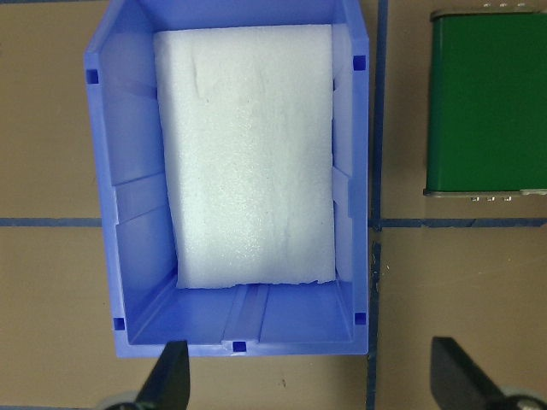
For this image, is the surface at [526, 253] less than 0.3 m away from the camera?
No.
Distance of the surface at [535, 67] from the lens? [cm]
34
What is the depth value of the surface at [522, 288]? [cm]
44
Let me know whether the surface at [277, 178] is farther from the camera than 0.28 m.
Yes.
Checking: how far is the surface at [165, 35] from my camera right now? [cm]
38
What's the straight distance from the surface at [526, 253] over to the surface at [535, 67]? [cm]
20
